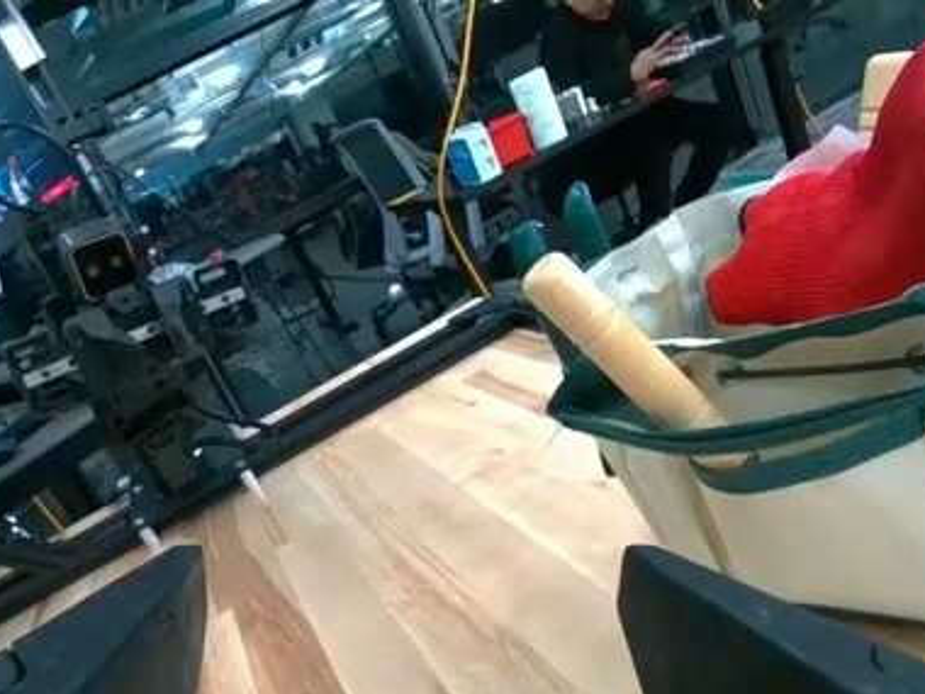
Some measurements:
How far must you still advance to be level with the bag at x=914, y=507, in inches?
4.8 in

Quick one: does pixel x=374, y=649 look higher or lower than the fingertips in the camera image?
lower

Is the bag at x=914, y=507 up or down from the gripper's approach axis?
down

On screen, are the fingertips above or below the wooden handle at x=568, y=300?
below

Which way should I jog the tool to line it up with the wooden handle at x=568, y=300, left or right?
right

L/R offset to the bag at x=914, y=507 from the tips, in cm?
16.1 cm to the right

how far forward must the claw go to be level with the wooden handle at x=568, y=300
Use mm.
139 mm

